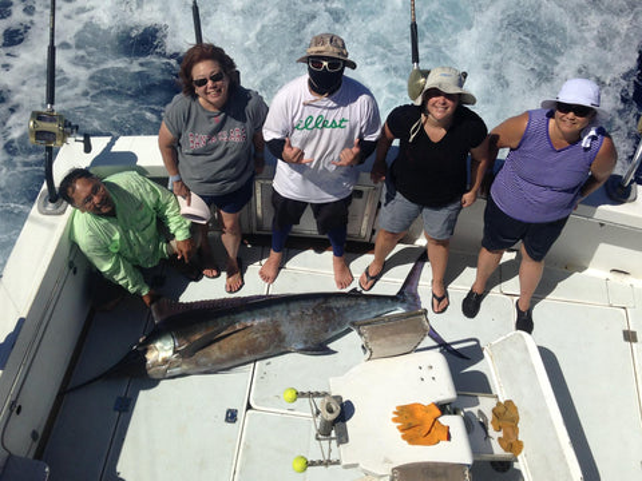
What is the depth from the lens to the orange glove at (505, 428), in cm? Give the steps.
Edges: (507, 399), (515, 457)
Real size parallel to the image plane ~ 23.9 cm
Size in pixels = sqrt((515 - 507)**2 + (457 - 399)**2) = 59 px
Focal length ~ 560 px
Depth = focal length * real size / size in pixels = 560 * 23.9 / 59 = 226.8 cm
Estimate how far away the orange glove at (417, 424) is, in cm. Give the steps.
Edges: (396, 427), (448, 427)
Real size parallel to the image plane ~ 18.9 cm
Size in pixels = 448 - 396 = 52 px
Depth = focal length * real size / size in pixels = 560 * 18.9 / 52 = 203.5 cm
